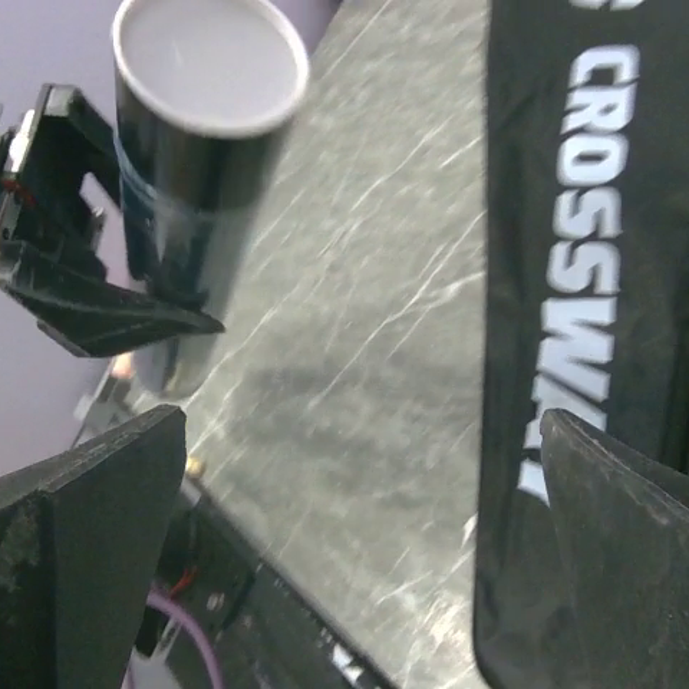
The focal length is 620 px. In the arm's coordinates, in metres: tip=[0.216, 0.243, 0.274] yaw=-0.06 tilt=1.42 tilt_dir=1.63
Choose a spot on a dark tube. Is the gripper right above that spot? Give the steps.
Dark tube: at (208, 56)
Going straight down, the gripper lands at: (677, 565)
Error right in the picture ≈ -0.043 m
Error up in the picture ≈ 0.135 m
Picture right, in the arm's axes = (cos(yaw), sin(yaw)) = (cos(-0.06), sin(-0.06)) = (0.998, -0.060)
Picture up, in the arm's axes = (-sin(yaw), cos(yaw)) = (0.060, 0.998)
Move = error right × picture right + error up × picture up = -0.043 × (0.998, -0.060) + 0.135 × (0.060, 0.998) = (-0.035, 0.137) m
Goal = tip + move = (0.216, 0.243) + (-0.035, 0.137) = (0.181, 0.380) m
Distance to move = √((-0.035)² + 0.137²) = 0.141 m
Lined up (within 0.02 m)? 0.141 ≥ 0.02, so no
